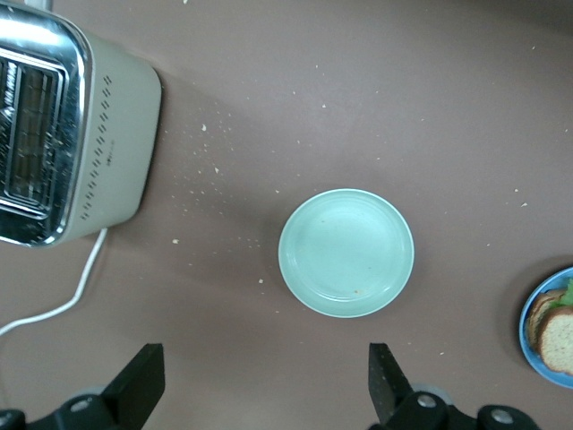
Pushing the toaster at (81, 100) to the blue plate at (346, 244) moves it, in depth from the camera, farther
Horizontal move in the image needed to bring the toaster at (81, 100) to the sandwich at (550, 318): right.
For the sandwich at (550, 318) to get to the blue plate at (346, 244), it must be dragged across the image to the left.
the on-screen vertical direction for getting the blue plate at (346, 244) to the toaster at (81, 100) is up
